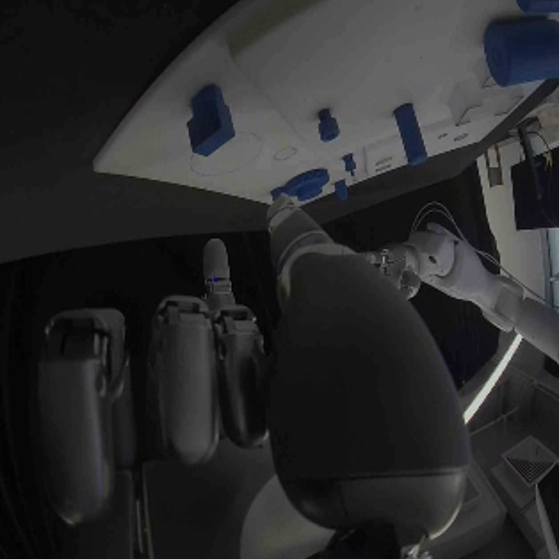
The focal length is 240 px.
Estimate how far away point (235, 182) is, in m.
0.270
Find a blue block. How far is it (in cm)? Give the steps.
Pixel: (209, 129)
Edge pixels: (202, 89), (215, 150)
Apparent size = √((215 - 202)² + (150 - 89)²) = 62 px
Real size ≈ 3.2 cm
Depth = focal length × real size / apparent size = 240 × 3.2 / 62 = 12.4 cm
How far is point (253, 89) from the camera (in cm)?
12.8
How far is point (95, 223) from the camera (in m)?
0.232
